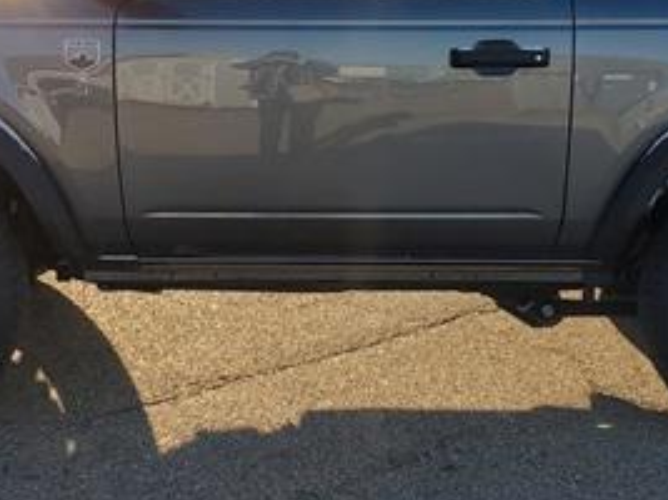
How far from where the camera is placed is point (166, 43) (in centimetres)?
365

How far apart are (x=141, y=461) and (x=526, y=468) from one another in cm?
114

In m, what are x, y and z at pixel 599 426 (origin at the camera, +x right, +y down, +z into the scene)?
(0.86, 0.57, 4.08)

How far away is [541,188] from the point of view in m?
3.76

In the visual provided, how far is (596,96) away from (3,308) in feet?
6.16

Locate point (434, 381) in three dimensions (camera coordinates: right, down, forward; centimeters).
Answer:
(35, 46, 443)

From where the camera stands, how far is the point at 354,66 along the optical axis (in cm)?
364

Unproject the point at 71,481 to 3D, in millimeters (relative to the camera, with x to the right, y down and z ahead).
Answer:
(-749, 657, 3622)

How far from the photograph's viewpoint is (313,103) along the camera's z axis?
3668mm

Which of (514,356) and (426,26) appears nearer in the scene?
(426,26)

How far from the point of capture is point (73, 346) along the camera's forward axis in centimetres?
467

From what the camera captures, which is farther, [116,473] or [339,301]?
[339,301]

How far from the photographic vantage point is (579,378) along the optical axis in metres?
4.48

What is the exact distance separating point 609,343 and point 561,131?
4.57 feet

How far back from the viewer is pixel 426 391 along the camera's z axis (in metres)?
4.33

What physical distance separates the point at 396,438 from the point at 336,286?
1.70ft

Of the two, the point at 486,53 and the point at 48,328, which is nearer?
the point at 486,53

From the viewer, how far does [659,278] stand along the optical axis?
3.85 m

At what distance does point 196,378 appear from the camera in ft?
14.4

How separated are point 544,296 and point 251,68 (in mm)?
1205

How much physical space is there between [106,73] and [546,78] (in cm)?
129
